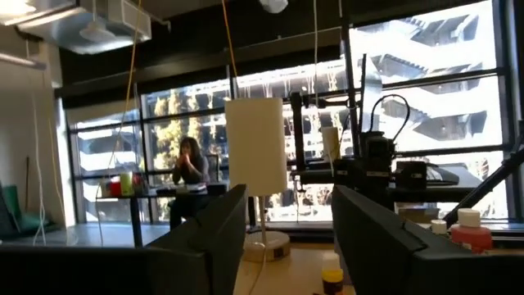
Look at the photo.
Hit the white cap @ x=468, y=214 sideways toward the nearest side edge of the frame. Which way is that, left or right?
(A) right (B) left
(A)
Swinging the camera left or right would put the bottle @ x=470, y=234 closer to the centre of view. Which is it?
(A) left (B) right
(B)
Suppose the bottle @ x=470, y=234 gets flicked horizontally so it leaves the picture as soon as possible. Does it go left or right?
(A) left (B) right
(B)
